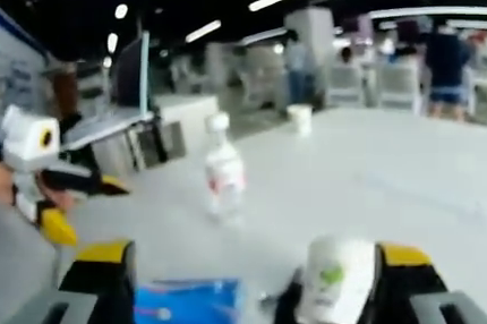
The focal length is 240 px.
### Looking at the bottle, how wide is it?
54 millimetres

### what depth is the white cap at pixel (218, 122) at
329 millimetres

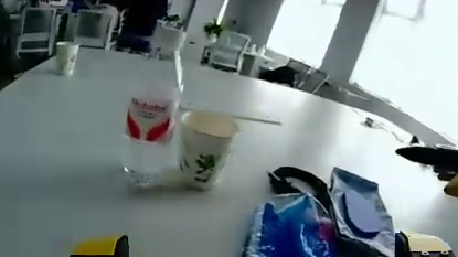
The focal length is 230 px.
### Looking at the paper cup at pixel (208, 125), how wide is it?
56 millimetres

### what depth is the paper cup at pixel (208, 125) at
299 millimetres

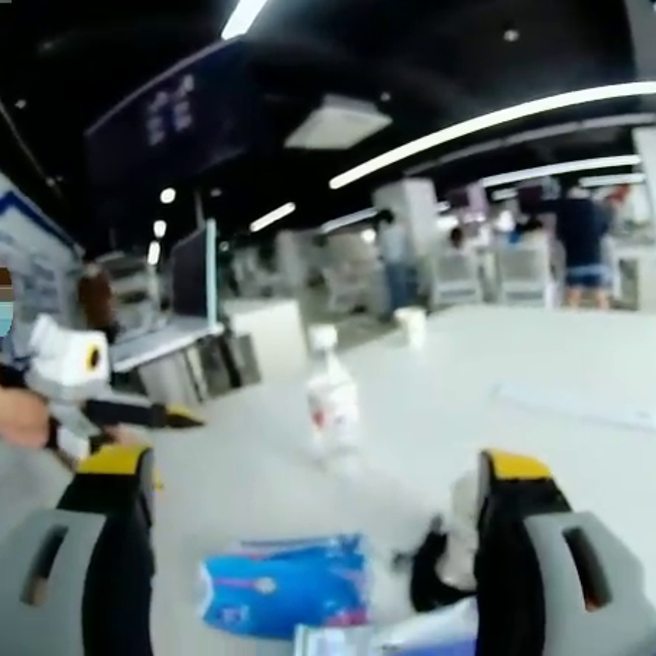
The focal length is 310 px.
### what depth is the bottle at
326 millimetres

